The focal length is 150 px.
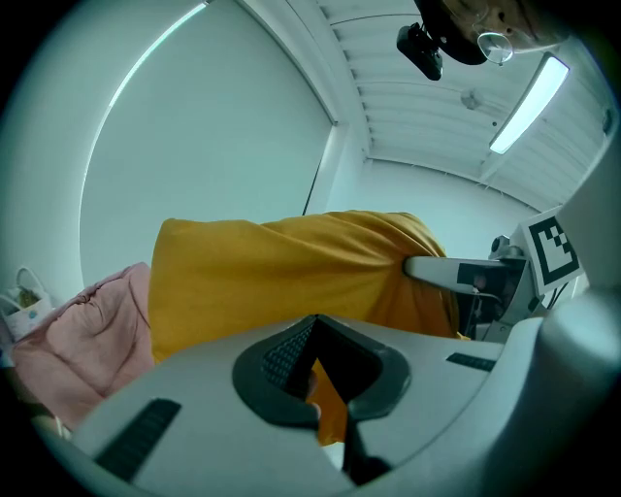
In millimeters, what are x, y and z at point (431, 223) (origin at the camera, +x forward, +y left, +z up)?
(1718, -1666, 331)

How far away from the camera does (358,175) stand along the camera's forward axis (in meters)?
2.055

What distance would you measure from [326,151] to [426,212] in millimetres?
1588

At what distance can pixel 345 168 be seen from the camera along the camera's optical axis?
1.629 metres

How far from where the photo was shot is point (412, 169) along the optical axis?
1.812 metres

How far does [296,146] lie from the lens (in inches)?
44.14

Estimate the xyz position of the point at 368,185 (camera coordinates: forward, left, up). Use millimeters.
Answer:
(2109, -868, 959)

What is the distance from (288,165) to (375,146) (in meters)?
1.754

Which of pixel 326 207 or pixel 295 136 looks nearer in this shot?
pixel 295 136

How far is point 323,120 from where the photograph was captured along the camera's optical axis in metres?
1.276

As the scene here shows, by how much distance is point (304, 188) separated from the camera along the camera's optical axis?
1.440m

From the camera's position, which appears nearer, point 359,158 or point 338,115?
point 338,115

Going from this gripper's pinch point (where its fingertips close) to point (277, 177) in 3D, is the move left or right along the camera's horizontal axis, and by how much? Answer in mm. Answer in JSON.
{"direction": "left", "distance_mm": 289}

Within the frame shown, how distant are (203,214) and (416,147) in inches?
104.62

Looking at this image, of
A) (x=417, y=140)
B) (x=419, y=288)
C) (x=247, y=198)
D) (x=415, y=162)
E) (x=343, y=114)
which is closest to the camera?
(x=419, y=288)

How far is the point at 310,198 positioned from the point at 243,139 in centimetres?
94.4

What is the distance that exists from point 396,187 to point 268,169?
1.864 metres

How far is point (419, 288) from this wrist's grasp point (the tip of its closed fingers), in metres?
0.107

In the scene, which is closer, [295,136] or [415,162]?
[295,136]

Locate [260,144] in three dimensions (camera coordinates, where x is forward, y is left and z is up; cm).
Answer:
(84.6, 35.2, 70.1)

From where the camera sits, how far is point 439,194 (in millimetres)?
1658

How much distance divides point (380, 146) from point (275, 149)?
1.899 m

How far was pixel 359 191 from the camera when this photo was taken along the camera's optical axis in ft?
7.096

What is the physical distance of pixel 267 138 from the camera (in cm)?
86.7

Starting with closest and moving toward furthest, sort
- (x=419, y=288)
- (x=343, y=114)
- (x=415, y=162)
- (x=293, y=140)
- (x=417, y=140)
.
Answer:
1. (x=419, y=288)
2. (x=293, y=140)
3. (x=343, y=114)
4. (x=417, y=140)
5. (x=415, y=162)

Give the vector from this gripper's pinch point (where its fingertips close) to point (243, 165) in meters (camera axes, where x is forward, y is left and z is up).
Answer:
(0.699, 0.447, 0.572)
